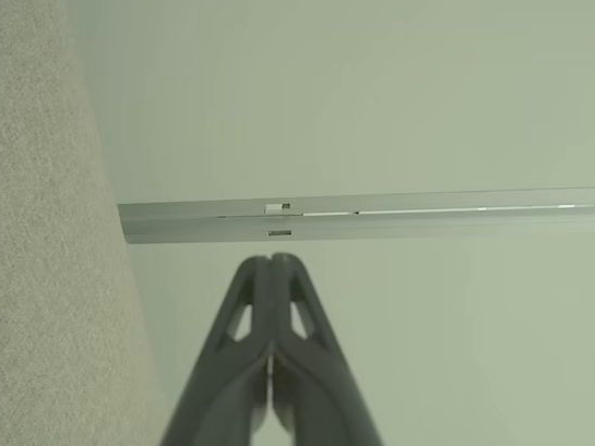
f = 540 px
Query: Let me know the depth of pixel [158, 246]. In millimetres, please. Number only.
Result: 824
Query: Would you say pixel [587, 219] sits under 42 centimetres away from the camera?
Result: No
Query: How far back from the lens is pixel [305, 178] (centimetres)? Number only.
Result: 76.4
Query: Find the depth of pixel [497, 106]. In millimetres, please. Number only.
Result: 708
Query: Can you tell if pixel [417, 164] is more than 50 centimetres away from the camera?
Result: Yes
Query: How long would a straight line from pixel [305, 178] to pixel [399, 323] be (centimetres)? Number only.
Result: 30.3
